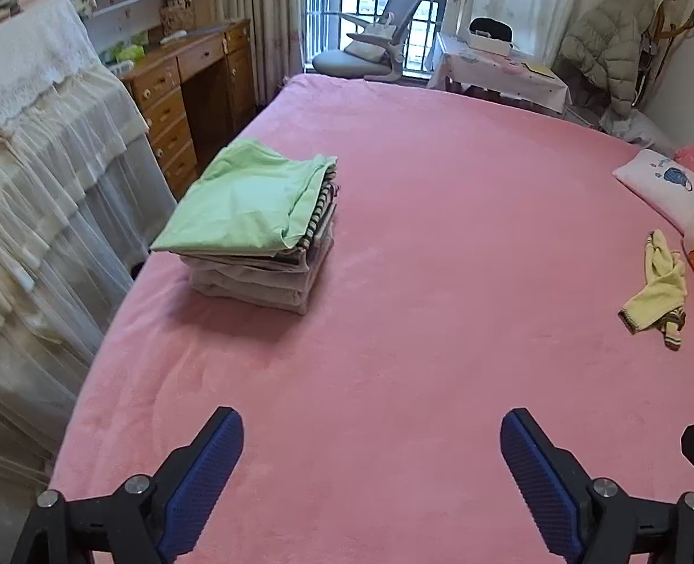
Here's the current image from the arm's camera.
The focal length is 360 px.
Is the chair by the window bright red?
No, the chair by the window is grey.
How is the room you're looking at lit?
Soft daylight, fairly even
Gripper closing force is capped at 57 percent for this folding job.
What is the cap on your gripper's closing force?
57 percent
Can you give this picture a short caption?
Robot gripper above a bed with folded laundry
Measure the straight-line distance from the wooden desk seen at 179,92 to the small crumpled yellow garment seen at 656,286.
Best guess: 1998 mm.
